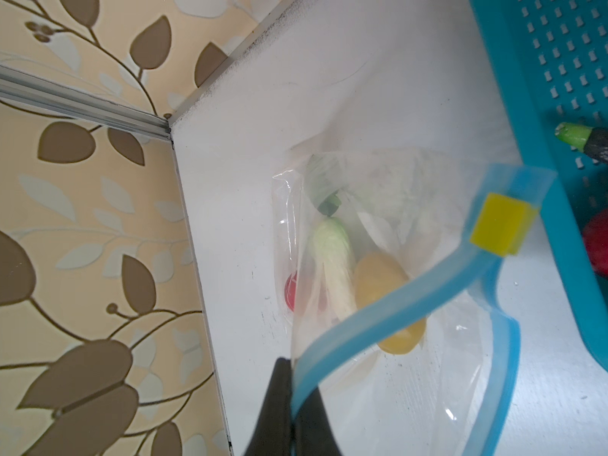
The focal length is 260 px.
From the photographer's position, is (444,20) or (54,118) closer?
(444,20)

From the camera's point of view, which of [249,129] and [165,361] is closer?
[249,129]

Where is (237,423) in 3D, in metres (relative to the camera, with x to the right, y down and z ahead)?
(-0.125, 0.342, 0.471)

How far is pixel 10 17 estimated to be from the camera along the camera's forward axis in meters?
0.330

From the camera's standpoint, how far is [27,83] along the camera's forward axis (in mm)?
381

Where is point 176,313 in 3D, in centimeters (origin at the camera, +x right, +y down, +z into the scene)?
(-25.6, 16.1, 50.0)

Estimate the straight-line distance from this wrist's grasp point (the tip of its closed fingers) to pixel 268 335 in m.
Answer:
0.351

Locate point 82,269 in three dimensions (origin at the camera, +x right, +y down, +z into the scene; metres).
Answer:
(-0.353, 0.062, 0.388)

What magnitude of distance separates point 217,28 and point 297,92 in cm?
19.8

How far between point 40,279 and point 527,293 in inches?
23.38

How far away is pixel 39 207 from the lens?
36.2 cm

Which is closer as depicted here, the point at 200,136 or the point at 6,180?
the point at 6,180

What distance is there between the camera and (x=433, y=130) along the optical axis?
283 millimetres

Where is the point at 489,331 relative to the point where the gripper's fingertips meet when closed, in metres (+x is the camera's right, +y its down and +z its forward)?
(0.188, 0.045, 0.166)

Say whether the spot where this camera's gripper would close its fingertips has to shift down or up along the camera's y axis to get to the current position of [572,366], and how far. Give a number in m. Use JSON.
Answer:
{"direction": "down", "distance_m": 0.063}

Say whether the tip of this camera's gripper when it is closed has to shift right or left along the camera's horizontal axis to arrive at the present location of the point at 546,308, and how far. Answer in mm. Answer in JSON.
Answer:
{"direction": "right", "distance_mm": 225}

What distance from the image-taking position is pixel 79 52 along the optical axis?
1.299 ft

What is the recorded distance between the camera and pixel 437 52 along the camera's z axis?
0.279 meters

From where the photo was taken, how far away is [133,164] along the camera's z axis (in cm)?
49.1

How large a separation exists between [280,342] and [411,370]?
0.195 metres

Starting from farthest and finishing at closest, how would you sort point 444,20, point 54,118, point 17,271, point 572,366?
point 54,118 → point 17,271 → point 444,20 → point 572,366

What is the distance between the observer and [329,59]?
0.346 metres

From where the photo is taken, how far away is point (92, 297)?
1.288 feet

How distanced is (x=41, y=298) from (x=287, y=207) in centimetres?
36.9

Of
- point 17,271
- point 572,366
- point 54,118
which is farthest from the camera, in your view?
point 54,118

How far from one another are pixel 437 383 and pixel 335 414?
0.152m

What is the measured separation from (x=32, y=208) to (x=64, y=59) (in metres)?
0.233
